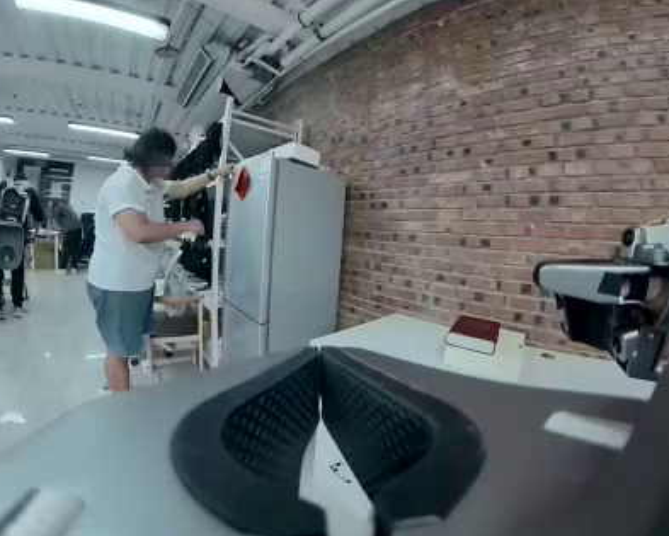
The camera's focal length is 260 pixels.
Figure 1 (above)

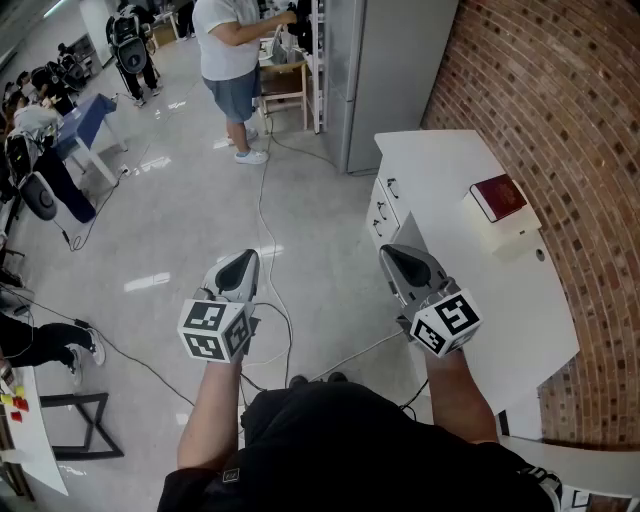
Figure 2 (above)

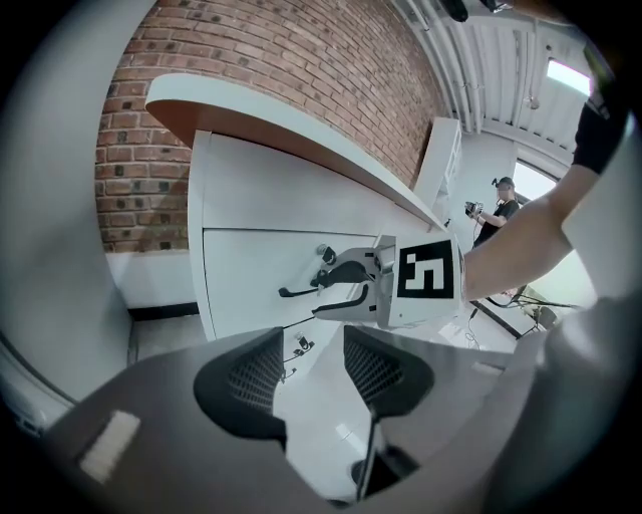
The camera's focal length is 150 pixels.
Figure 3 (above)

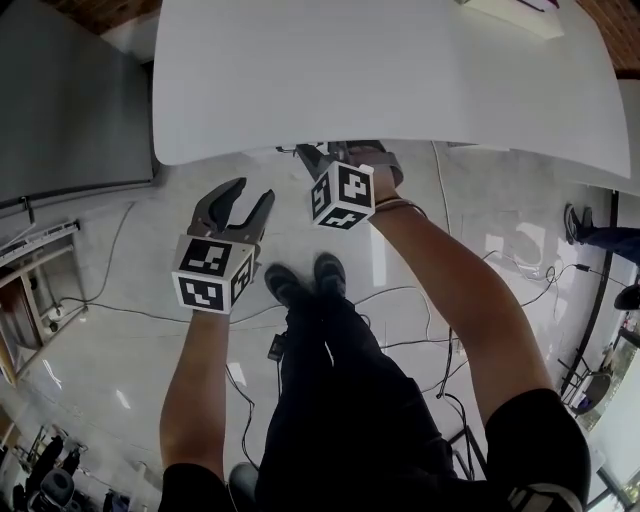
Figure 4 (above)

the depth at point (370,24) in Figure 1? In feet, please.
4.2 ft
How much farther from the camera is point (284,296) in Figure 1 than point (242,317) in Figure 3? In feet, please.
3.7 ft
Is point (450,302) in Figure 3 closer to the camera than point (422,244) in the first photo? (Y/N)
Y
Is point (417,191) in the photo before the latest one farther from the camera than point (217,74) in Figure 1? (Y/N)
N
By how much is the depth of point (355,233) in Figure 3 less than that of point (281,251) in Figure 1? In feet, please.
3.3 ft
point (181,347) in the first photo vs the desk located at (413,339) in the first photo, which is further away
Point (181,347) in the first photo
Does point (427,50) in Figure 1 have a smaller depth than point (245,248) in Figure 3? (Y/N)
N
